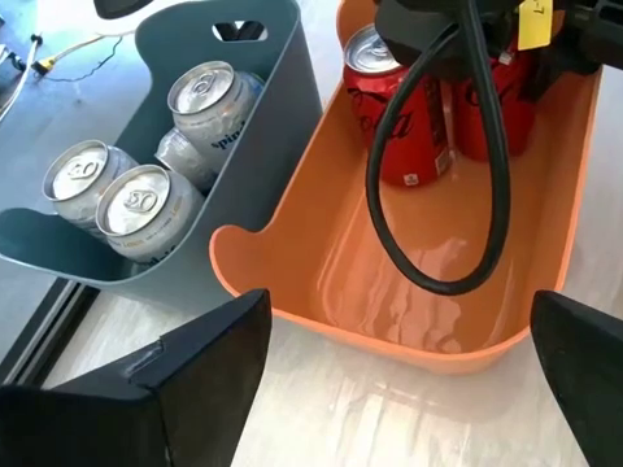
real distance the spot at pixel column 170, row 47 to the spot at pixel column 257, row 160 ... 20.9 centimetres
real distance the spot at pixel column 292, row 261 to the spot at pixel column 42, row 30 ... 328.5 centimetres
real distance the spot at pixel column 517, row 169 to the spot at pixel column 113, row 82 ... 233.6 centimetres
